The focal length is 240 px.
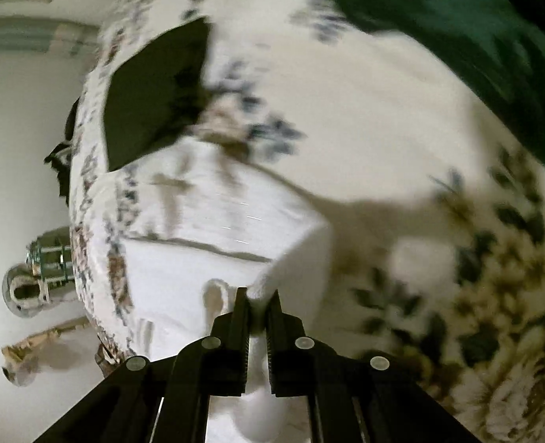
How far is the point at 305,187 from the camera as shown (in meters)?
0.23

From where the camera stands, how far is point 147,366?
0.205 ft

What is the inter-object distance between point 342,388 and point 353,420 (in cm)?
1.3

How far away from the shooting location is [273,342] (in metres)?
0.08

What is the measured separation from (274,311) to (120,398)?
0.227 feet

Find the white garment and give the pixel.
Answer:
[199, 248]

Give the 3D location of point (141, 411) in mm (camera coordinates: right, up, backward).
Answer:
(-37, -55, -46)

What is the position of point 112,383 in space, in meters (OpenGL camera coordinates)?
(-0.049, -0.050, -0.050)

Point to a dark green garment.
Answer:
(455, 30)

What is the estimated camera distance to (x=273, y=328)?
0.288ft

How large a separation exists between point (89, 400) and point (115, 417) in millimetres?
12

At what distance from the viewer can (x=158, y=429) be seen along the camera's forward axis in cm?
3.7

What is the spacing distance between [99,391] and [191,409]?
0.03 metres

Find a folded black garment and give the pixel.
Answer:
[151, 94]

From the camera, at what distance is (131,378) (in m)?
0.05

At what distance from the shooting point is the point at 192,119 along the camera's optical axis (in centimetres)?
31.0

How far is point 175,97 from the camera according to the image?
306 millimetres
